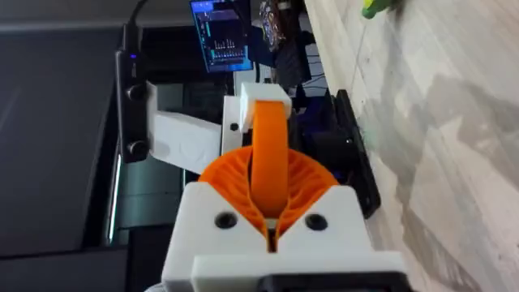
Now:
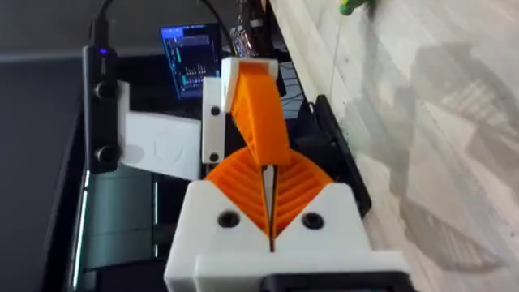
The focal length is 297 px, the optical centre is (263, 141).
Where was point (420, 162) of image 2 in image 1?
[426, 174]
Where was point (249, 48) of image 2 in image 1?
[276, 30]
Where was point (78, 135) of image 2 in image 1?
[112, 104]
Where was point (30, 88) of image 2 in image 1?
[69, 57]
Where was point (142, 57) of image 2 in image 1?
[173, 28]
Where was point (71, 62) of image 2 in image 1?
[105, 33]
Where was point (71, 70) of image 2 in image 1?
[106, 40]
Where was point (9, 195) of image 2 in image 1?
[53, 157]
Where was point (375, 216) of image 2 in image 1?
[384, 214]
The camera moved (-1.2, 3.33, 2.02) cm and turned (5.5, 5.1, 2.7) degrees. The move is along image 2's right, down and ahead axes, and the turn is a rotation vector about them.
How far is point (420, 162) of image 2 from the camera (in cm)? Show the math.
Same point in image 1: (426, 174)
Lens distortion: small
Without the rotation = (426, 174) rotated by (-5.5, -5.1, -2.7) degrees = (397, 194)
Disparity in y = 194 − 162 = 32 px
Pixels from centre = 194 − 141 = 53 px
Depth = (focal length × move down − pixels from centre × move ahead) / disparity = (297 × 3.33 − 53 × 2.02) / 32 = (989.01 − 107.06) / 32 = 881.95 / 32 = 27.6 cm
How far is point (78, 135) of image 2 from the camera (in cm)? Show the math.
Same point in image 1: (112, 104)
Lens distortion: small
Without the rotation = (112, 104) rotated by (-5.5, -5.1, -2.7) degrees = (77, 140)
Disparity in y = 140 − 135 = 5 px, too small to triangulate
Depth by eye ≈ 259.0 cm
